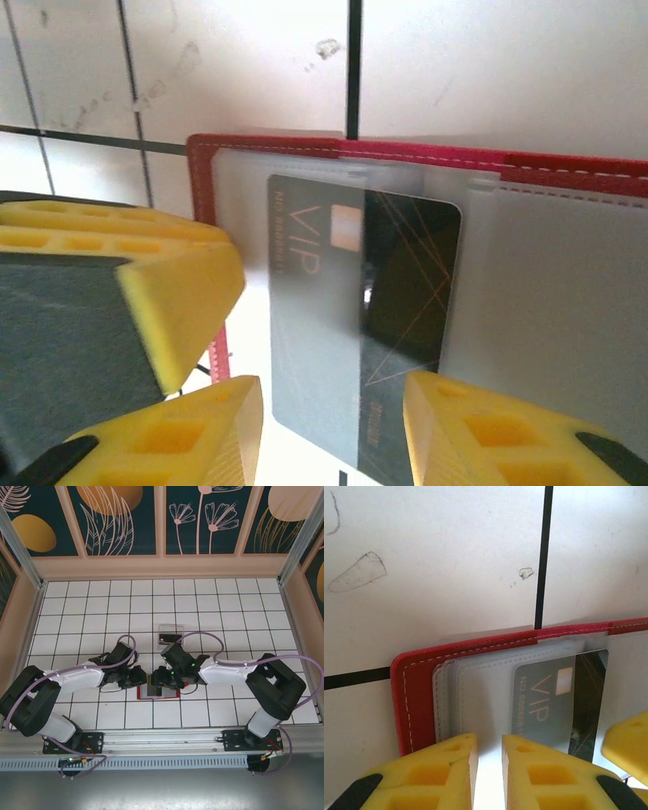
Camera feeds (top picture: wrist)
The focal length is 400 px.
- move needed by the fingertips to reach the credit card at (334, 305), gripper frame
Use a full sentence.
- The gripper-frame move from the fingertips to the credit card at (334, 305) is 1 millimetre to the right, 9 millimetres up and 24 millimetres forward.
